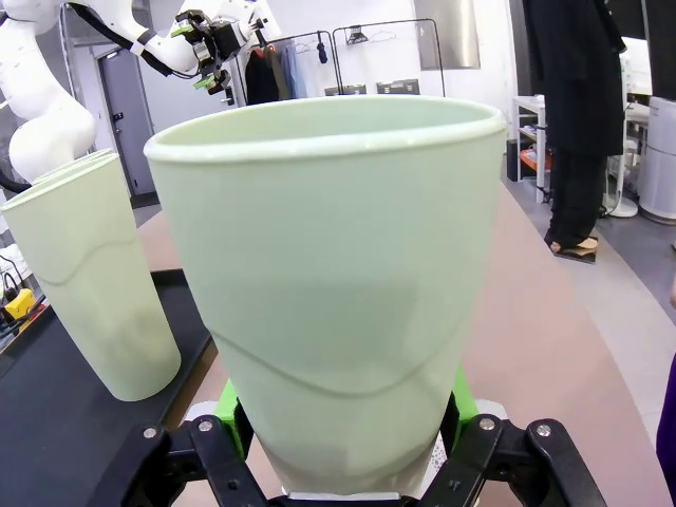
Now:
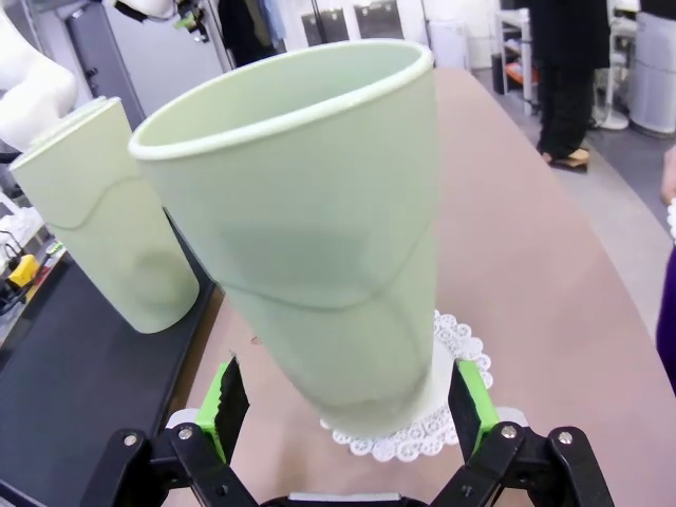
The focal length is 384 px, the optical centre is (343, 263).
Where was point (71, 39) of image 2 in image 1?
[102, 79]
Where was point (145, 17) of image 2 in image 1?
[170, 71]
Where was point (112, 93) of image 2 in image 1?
[134, 141]
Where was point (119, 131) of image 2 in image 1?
[115, 189]
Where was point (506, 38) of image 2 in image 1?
[522, 124]
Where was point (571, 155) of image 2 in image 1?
[580, 245]
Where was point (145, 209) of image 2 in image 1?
[133, 275]
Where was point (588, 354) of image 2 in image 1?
hidden
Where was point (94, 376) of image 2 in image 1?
[65, 432]
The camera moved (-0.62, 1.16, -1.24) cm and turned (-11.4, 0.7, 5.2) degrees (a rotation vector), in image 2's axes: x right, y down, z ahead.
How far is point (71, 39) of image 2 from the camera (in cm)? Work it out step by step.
Same point in image 1: (102, 79)
Lens distortion: too large to triangulate
Depth ≈ 328.3 cm
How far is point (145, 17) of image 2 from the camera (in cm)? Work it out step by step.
Same point in image 1: (170, 71)
Lens distortion: too large to triangulate
Depth ≈ 61.0 cm
